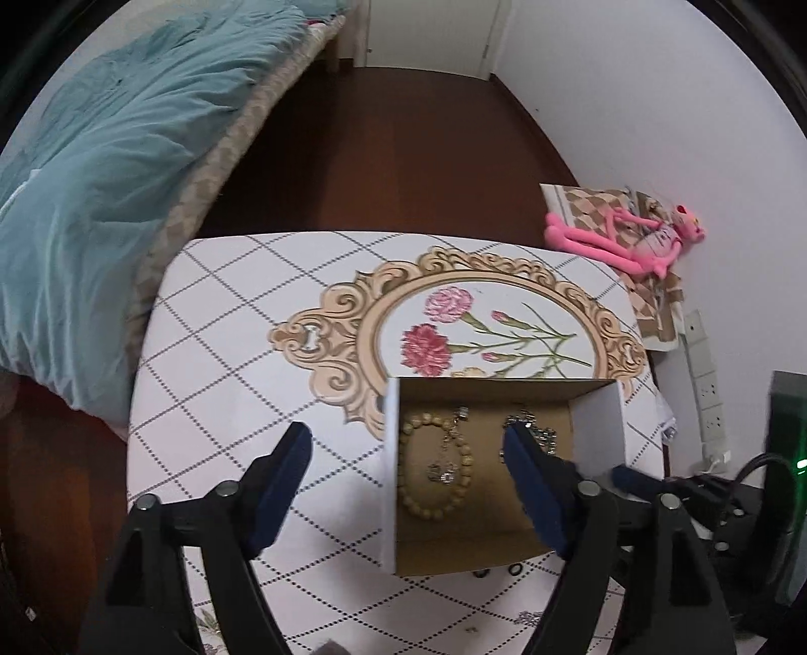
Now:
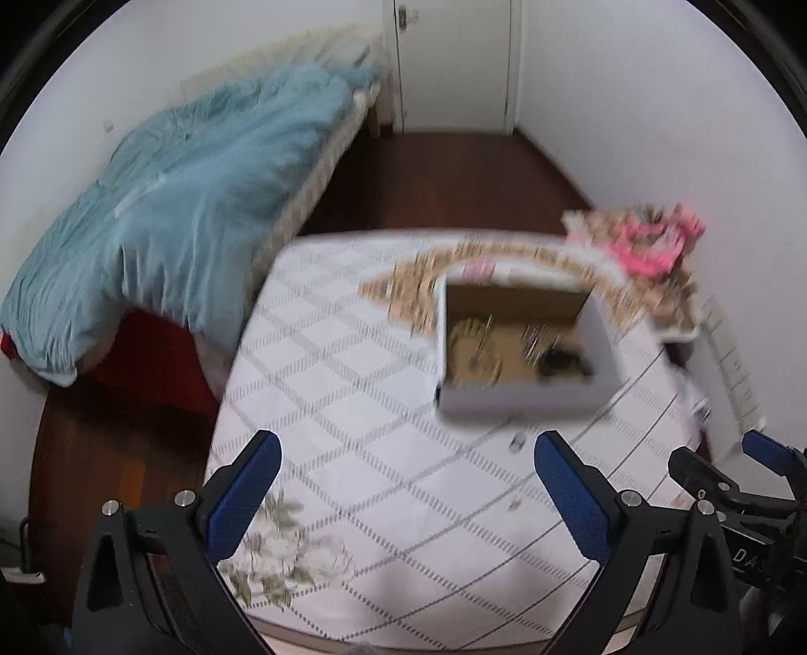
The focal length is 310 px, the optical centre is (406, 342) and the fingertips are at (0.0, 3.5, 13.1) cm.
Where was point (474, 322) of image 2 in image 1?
[439, 413]
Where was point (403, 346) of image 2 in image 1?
[335, 436]
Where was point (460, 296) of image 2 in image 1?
[419, 387]
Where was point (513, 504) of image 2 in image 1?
[470, 628]
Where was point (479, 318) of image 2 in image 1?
[445, 407]
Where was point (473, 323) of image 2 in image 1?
[436, 414]
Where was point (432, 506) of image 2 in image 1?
[380, 633]
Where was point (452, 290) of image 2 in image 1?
[408, 383]
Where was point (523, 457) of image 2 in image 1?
[485, 585]
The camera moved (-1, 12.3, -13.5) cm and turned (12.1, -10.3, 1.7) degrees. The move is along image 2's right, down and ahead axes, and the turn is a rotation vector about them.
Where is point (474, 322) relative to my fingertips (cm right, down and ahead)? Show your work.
Same point in image 1: (439, 413)
Lens distortion: small
With the camera's turn undone = (439, 413) rotated by (-12.1, 10.3, -1.7) degrees = (506, 489)
Parallax in y = 489 - 322 = 167 px
Pixels from centre = 489 - 342 = 147 px
Depth = (focal length * move down - pixels from centre * move ahead) / parallax = (310 * 12.3 - 147 * (-13.5)) / 167 = (3813 - (-1984.5)) / 167 = 5797.5 / 167 = 34.7 cm
Right of the camera ≈ 7.8 cm
Down from the camera ≈ -2.3 cm
From the fingertips = (right, down, depth) - fingertips = (7.8, -2.3, 34.7) - (0.0, 3.5, 13.1) = (7.8, -5.8, 21.6) cm
Would the fingertips close on that exact spot? no
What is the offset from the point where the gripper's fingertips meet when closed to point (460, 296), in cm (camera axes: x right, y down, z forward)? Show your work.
Same point in image 1: (419, 387)
Lens distortion: small
With the camera's turn undone = (419, 387) rotated by (-12.1, 10.3, -1.7) degrees = (481, 458)
Parallax in y = 458 - 296 = 162 px
Pixels from centre = 458 - 342 = 116 px
Depth = (focal length * move down - pixels from centre * move ahead) / parallax = (310 * 12.3 - 116 * (-13.5)) / 162 = (3813 - (-1566)) / 162 = 5379 / 162 = 33.2 cm
Right of the camera ≈ 5.9 cm
Down from the camera ≈ -5.1 cm
From the fingertips = (right, down, depth) - fingertips = (5.9, -5.1, 33.2) - (0.0, 3.5, 13.1) = (5.9, -8.6, 20.1) cm
Would the fingertips close on that exact spot? no
